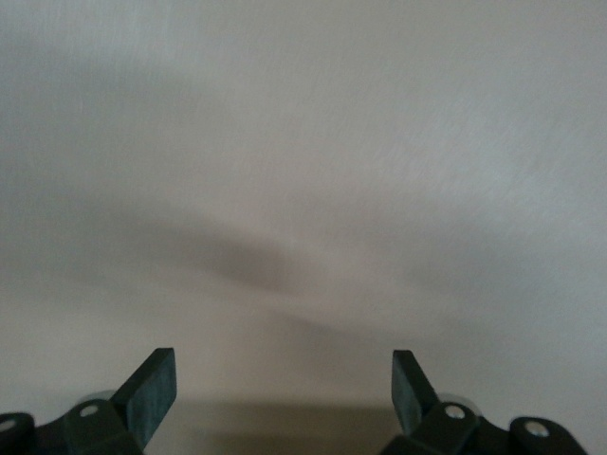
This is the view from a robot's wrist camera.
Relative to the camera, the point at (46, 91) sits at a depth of 18.9 cm.
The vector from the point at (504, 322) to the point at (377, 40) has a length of 19.3 cm.
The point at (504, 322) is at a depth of 24.2 cm.
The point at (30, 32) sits 18.2 cm from the camera.
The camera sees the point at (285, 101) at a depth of 19.7 cm.
